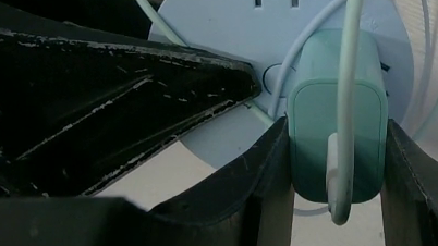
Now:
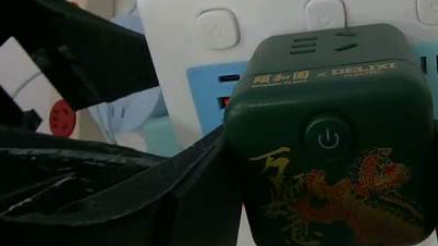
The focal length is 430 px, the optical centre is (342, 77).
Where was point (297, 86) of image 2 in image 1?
moved
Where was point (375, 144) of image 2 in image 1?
moved
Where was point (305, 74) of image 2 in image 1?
moved
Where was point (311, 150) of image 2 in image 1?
moved
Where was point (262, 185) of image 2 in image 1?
moved
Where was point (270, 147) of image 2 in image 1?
moved
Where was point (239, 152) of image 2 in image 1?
on the gripper
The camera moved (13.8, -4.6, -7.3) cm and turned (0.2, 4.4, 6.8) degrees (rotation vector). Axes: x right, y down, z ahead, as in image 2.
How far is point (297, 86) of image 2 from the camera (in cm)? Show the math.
In image 1: it moved, so can't triangulate
Depth by eye ≈ 11.3 cm
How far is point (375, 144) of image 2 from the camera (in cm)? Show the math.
In image 1: it moved, so can't triangulate
Depth by eye ≈ 11.4 cm
